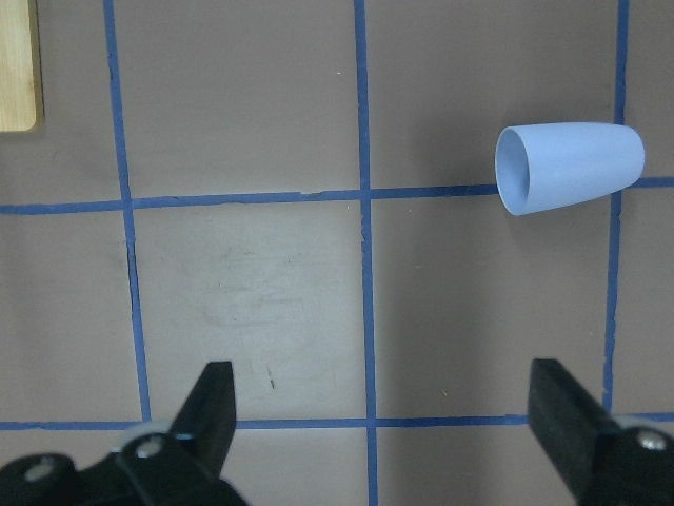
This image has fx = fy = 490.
the spot at column 613, row 244 distance to camera ... 47.5 cm
the spot at column 533, row 101 depth ... 45.9 cm
line length the spot at column 74, row 471 to the spot at column 613, row 244 ... 49.3 cm
the spot at column 253, row 448 range from camera ... 52.2 cm
farther from camera (the spot at column 603, row 257 vs the spot at column 74, row 471) ... the spot at column 603, row 257
spatial distance the spot at column 533, row 101 to the spot at column 156, row 489 ... 46.5 cm
the spot at column 156, row 489 depth value ... 8.4 cm
